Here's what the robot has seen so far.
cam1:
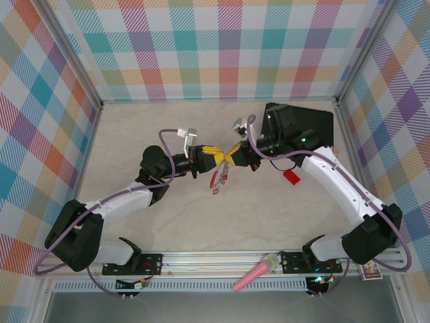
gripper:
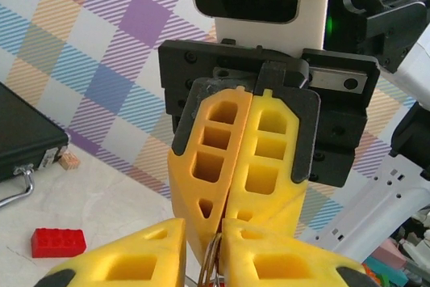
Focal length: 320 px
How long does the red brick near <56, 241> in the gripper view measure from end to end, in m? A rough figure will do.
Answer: That's around 0.07m.
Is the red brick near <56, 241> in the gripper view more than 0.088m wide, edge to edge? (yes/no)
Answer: no
